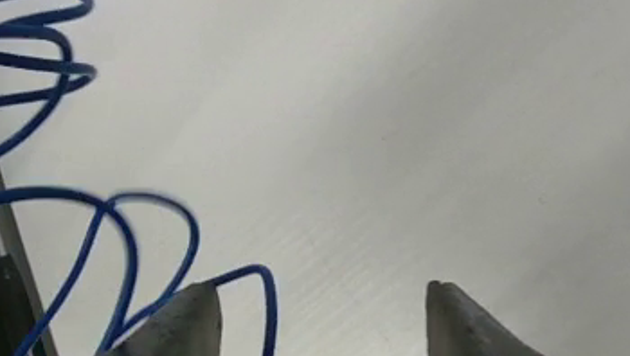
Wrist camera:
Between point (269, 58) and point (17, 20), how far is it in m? roughly 0.168 m
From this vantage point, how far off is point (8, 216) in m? roughly 0.357 m
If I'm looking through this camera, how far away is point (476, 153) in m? roughly 0.231 m
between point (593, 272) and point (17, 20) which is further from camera point (17, 20)
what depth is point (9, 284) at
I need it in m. roughly 0.335 m
